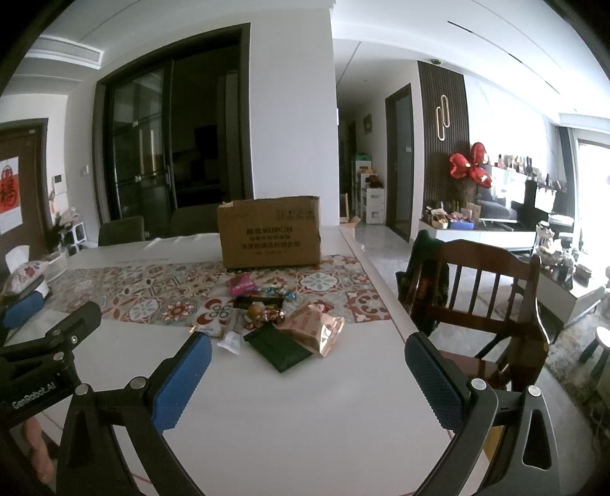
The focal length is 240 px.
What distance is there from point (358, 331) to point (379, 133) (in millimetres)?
3971

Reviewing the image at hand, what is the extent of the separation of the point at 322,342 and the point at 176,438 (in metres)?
0.219

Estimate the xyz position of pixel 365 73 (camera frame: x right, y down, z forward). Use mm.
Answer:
(782, -2618, 2403)

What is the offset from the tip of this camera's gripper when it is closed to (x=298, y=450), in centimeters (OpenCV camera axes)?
(-1.1, 14.3, 4.3)

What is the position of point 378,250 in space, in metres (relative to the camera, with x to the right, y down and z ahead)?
(0.815, -0.150, 2.679)

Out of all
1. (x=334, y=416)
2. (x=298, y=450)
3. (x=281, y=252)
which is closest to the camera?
(x=298, y=450)

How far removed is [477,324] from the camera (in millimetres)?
469

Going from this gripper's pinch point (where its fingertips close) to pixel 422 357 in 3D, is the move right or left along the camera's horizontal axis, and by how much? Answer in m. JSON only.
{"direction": "right", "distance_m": 0.047}

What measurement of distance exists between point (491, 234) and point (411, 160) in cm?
133.2

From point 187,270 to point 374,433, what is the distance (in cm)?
55.6

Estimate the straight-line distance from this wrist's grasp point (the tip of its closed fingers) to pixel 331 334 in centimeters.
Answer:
18.9

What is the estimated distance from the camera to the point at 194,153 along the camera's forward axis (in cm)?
155.8

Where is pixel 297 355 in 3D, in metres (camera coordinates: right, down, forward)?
(-0.014, 0.117, 0.282)

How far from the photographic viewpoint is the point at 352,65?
7.197ft

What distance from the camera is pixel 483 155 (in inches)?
78.21

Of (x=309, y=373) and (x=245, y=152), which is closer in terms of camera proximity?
(x=309, y=373)

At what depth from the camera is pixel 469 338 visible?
4.002 ft

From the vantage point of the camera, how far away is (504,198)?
2276 mm

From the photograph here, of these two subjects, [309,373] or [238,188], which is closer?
[309,373]

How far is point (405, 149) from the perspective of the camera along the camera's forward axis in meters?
2.804

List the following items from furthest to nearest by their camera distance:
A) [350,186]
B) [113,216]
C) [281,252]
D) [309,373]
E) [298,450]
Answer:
[350,186], [113,216], [281,252], [309,373], [298,450]

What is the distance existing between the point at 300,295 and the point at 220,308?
0.152 metres

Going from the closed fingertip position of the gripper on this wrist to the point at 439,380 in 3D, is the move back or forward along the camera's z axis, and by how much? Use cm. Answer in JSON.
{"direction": "back", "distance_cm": 5.9}

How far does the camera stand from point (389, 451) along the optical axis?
0.162m

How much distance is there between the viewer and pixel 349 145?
4.257 m

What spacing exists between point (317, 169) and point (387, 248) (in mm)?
1543

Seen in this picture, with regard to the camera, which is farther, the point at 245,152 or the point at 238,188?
the point at 238,188
